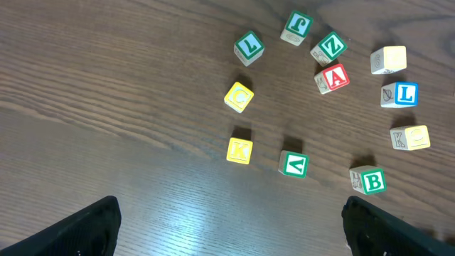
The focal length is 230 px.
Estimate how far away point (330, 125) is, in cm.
33.4
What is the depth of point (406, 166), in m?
0.333
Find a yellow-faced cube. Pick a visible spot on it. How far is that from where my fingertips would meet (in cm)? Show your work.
Where the fingertips would meet: pixel (226, 210), depth ≈ 9.5 cm
Yellow-faced cube: pixel (239, 96), depth ≈ 30.4 cm
Ahead = object depth - fingertip depth = 30.4 - 9.5 = 20.9 cm
Right of the fingertips ≈ 1.4 cm
Down from the fingertips ≈ -7.6 cm
Straight-line distance = sqrt(ahead^2 + right^2 + down^2) = sqrt(20.9^2 + 1.4^2 + (-7.6)^2) = 22.3 cm
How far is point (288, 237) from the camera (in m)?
0.330
